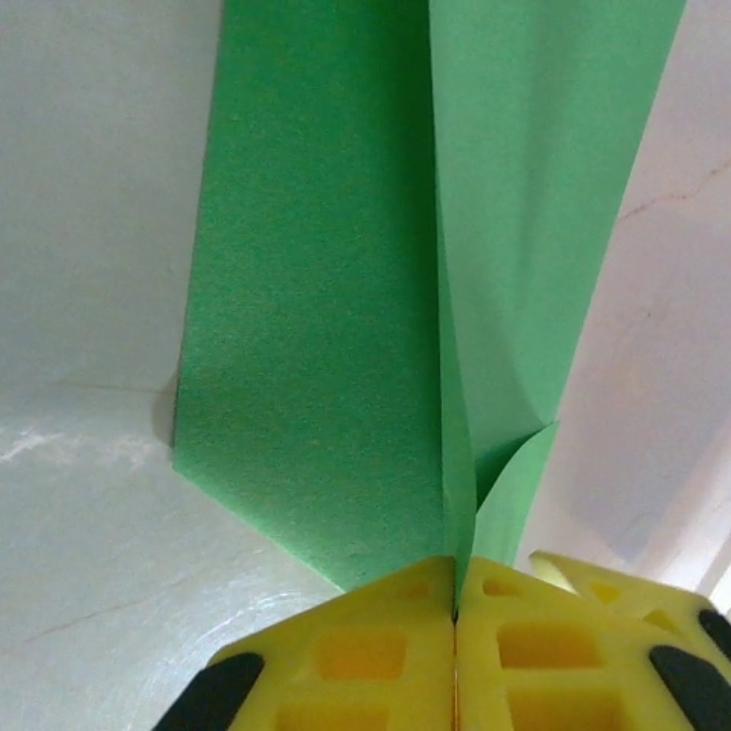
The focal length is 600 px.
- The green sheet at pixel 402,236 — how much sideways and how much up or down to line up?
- 9 millimeters left, 47 millimeters up
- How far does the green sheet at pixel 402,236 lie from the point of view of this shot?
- 105 millimeters
